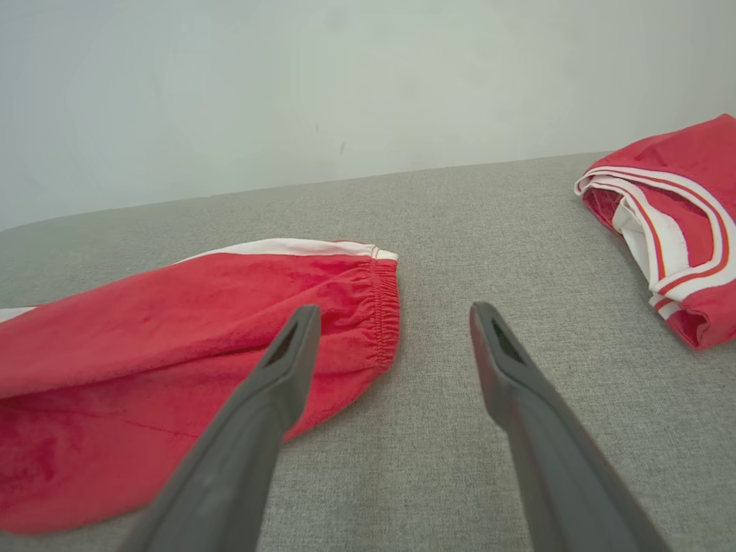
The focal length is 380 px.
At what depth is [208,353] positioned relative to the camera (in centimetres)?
18.4

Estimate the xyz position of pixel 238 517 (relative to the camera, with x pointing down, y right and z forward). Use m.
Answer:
(0.039, -0.021, 0.061)

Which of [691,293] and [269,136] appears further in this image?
[269,136]

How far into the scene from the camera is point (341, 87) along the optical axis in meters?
0.595

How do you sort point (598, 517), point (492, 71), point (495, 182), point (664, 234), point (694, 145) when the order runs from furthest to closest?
point (492, 71) → point (495, 182) → point (694, 145) → point (664, 234) → point (598, 517)

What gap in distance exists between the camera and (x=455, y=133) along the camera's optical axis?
0.603m

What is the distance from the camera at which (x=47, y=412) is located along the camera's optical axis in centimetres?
18.9

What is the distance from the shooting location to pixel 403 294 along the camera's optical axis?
24.5cm

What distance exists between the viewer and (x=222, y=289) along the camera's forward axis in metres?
0.220

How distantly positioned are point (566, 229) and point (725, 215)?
0.317ft

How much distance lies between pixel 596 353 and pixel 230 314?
0.637 feet

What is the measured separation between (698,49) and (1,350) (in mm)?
802

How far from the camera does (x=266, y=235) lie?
34.8cm

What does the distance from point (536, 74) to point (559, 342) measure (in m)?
0.503

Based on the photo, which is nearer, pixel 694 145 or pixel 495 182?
pixel 694 145

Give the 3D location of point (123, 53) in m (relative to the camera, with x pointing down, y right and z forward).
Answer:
(-0.332, -0.363, 0.612)

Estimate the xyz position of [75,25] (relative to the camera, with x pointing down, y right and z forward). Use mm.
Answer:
(-366, -428, 600)

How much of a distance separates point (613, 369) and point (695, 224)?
0.118 m

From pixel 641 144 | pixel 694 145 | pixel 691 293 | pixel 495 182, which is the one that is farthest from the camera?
pixel 495 182

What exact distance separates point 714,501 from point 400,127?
0.590m

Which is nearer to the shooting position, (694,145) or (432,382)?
(432,382)

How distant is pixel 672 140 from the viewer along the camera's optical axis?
0.260 meters

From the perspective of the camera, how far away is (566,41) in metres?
0.519
